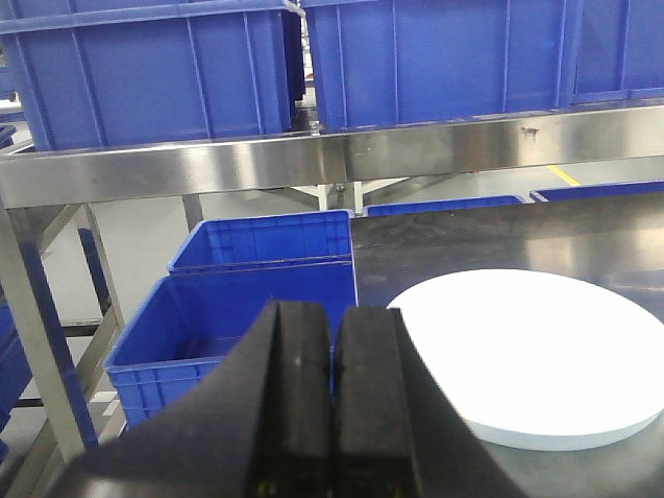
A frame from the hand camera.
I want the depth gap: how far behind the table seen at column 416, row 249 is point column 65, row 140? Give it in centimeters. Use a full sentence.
The depth gap between the table seen at column 416, row 249 and the farther point column 65, row 140 is 10.0 centimeters.
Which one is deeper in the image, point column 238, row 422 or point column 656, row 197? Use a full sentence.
Depth comparison of point column 656, row 197 and point column 238, row 422: the farther is point column 656, row 197.
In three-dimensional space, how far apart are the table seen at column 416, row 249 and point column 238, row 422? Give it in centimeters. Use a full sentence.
The estimated distance from point column 238, row 422 to the table seen at column 416, row 249 is 47.5 centimeters.
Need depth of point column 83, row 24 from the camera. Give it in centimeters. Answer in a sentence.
The distance between the camera and point column 83, row 24 comes out to 57.0 centimeters.
